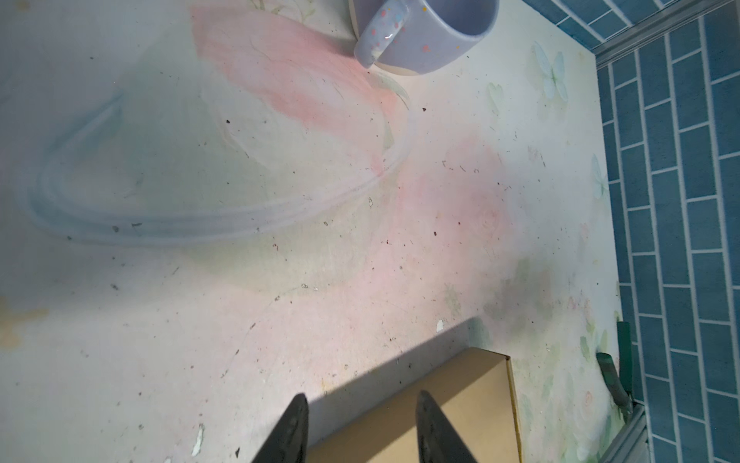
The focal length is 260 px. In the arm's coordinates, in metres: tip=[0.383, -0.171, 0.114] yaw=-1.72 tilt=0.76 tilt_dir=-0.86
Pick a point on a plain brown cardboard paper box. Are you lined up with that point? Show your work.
Plain brown cardboard paper box: at (471, 384)
Spot straight below the gripper: (277, 342)
Gap right in the picture ≈ 0.153 m
Gap up in the picture ≈ -0.045 m
Picture right, in the arm's axes = (cos(yaw), sin(yaw)) = (cos(-1.72), sin(-1.72)) = (-0.149, -0.989)
Picture up, in the arm's axes = (-sin(yaw), cos(yaw)) = (0.989, -0.149)
Move = gap right × picture right + gap up × picture up = 0.153 × (-0.149, -0.989) + (-0.045) × (0.989, -0.149) = (-0.067, -0.145) m
New position = tip + move = (0.383, -0.171) + (-0.067, -0.145) = (0.316, -0.316) m
Distance to move = √((-0.067)² + (-0.145)²) = 0.160 m
Lined up (within 0.02 m)? 0.160 ≥ 0.02, so no
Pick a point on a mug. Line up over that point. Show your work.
Mug: at (414, 36)
Spot straight below the gripper: (277, 342)
Gap right in the picture ≈ 0.072 m
Gap up in the picture ≈ 0.200 m
Picture right, in the arm's axes = (cos(yaw), sin(yaw)) = (cos(-1.72), sin(-1.72)) = (-0.149, -0.989)
Picture up, in the arm's axes = (-sin(yaw), cos(yaw)) = (0.989, -0.149)
Move = gap right × picture right + gap up × picture up = 0.072 × (-0.149, -0.989) + 0.200 × (0.989, -0.149) = (0.187, -0.101) m
New position = tip + move = (0.383, -0.171) + (0.187, -0.101) = (0.570, -0.272) m
Distance to move = √(0.187² + (-0.101)²) = 0.213 m
Lined up already (within 0.02 m)? 0.213 ≥ 0.02, so no
